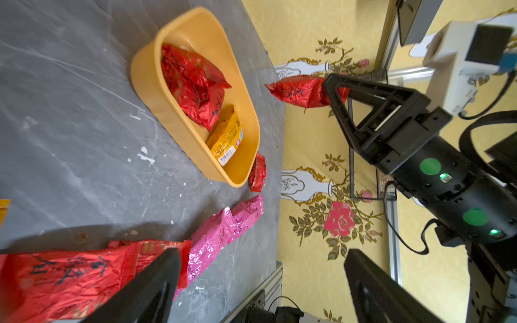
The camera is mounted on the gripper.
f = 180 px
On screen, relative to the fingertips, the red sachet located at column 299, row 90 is higher.
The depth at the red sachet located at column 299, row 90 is 8.0 inches.
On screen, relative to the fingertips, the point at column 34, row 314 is lower.
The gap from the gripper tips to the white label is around 10.4 inches.
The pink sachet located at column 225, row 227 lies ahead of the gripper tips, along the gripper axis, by 6.8 inches.
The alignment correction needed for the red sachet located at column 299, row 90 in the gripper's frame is 1.7 inches to the right and 2.3 inches up.
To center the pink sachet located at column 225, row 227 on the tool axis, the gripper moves 2.4 inches to the left and 6.4 inches down.
